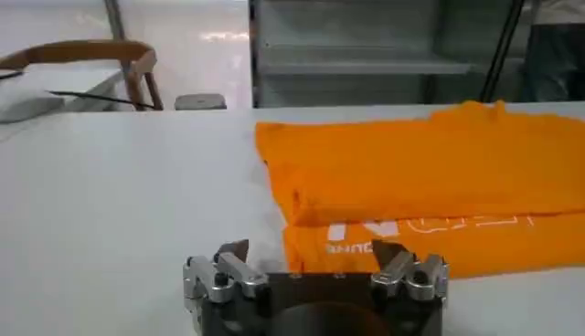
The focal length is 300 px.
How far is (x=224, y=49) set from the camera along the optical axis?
163.2cm

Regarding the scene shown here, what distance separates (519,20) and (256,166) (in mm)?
1363

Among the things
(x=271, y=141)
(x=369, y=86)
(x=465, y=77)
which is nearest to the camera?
(x=271, y=141)

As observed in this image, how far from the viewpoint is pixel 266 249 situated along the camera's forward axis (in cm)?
24.6

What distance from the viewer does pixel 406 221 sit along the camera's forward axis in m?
0.278

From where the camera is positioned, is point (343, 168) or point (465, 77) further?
point (465, 77)

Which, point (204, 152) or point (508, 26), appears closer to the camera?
point (204, 152)

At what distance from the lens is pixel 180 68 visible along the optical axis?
5.508ft

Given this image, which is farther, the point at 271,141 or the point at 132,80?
the point at 132,80

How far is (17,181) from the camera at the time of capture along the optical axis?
0.325m

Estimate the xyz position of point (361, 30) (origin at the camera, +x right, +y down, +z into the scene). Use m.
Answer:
(0.336, -0.698, 1.483)

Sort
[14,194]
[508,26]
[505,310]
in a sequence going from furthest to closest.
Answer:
[508,26], [14,194], [505,310]

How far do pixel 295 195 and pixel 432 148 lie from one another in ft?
0.743

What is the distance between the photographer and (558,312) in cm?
20.2

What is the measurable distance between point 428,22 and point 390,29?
0.193 metres

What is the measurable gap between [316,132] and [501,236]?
259mm

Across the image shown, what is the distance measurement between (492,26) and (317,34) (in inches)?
29.00

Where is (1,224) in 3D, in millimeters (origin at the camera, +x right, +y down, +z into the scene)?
(-259, 46, 266)

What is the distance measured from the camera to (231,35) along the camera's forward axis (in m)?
1.597

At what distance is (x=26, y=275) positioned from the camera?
21.9cm

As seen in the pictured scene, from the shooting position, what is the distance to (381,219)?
28.1cm

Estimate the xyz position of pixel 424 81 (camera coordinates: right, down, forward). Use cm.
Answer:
(70.5, -48.5, 161.5)

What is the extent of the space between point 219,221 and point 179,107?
4.399 ft
